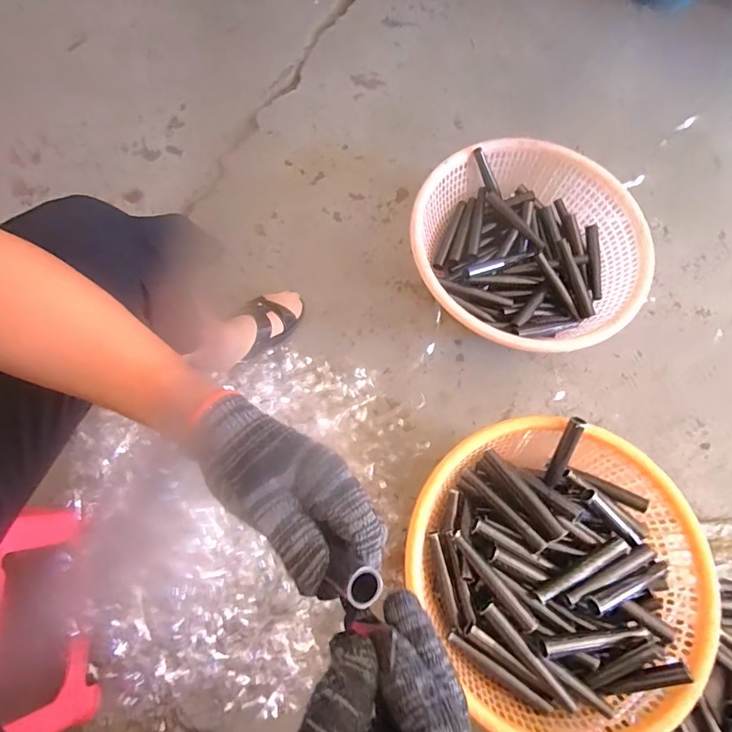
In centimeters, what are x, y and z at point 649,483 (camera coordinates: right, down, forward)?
(41.1, 17.1, 64.8)

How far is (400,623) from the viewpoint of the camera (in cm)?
21.6

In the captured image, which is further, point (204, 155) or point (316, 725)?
point (204, 155)

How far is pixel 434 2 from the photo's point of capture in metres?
1.095

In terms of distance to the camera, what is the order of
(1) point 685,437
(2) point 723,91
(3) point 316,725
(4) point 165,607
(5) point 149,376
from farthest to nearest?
(2) point 723,91
(1) point 685,437
(4) point 165,607
(5) point 149,376
(3) point 316,725

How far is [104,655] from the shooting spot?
59.2cm

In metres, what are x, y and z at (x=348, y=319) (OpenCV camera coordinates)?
(-0.033, -0.086, 0.831)

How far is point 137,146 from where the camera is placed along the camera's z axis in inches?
35.96

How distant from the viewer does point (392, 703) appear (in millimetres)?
193

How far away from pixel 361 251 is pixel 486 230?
0.808ft

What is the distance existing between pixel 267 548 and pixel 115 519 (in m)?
0.215

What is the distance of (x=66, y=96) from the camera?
3.150 ft

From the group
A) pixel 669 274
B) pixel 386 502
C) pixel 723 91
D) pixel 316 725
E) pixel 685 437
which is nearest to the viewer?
pixel 316 725

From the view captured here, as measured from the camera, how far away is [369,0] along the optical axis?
42.35 inches

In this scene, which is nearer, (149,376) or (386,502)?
(149,376)

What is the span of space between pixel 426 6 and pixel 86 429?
1.198m

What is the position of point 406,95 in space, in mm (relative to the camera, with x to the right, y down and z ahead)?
(92, -607, 1001)

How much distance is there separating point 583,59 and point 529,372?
2.401 feet

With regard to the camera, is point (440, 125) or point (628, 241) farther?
point (440, 125)

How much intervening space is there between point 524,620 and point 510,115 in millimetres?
955

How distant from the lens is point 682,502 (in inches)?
24.67

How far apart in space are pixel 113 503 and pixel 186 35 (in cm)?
101.6

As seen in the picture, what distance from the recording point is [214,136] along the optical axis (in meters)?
0.959
